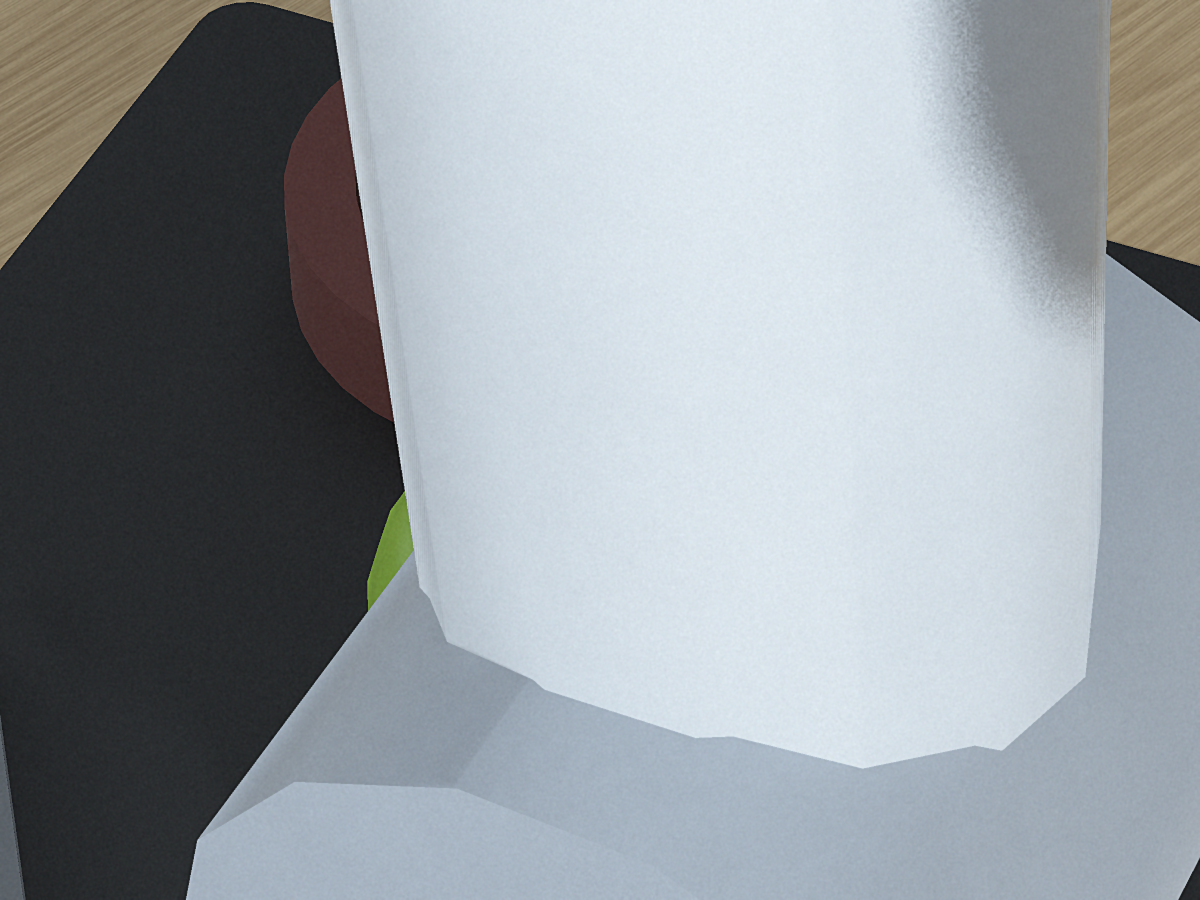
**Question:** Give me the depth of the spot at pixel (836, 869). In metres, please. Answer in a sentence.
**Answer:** Its depth is about 0.421 metres.

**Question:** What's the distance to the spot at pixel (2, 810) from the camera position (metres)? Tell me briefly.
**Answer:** Approximately 0.643 metres.

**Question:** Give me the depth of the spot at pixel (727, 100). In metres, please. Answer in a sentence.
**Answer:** I'd say 0.364 metres.

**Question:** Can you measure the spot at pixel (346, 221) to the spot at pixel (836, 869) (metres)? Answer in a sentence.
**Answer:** The distance is about 0.329 metres.

